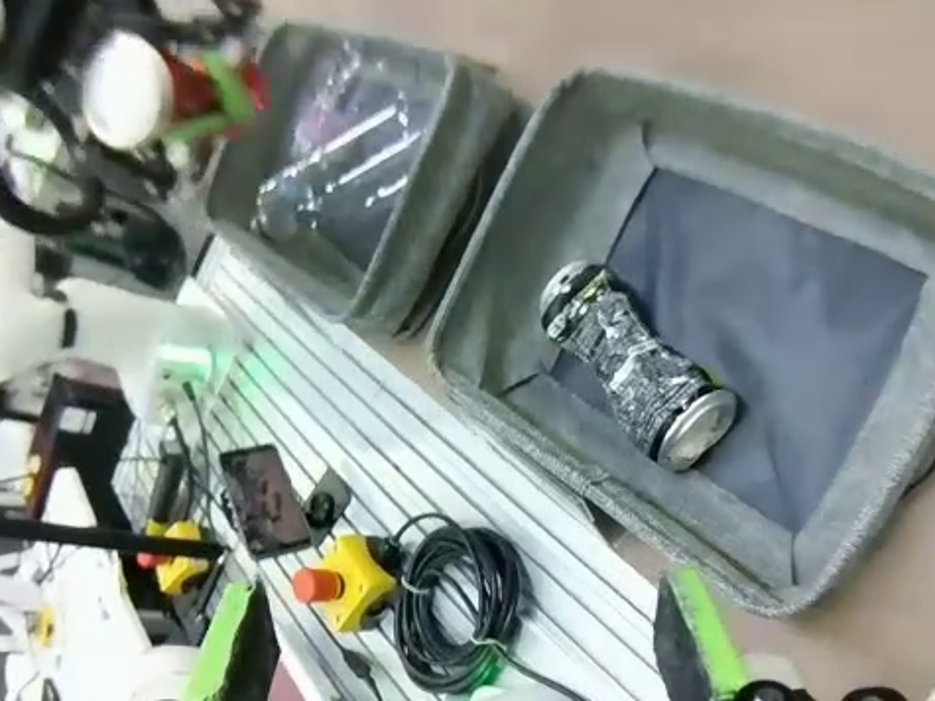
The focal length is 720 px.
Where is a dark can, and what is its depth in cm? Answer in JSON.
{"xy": [674, 412], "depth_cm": 37.5}
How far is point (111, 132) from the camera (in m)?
0.293
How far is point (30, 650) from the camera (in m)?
1.160
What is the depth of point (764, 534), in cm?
36.5
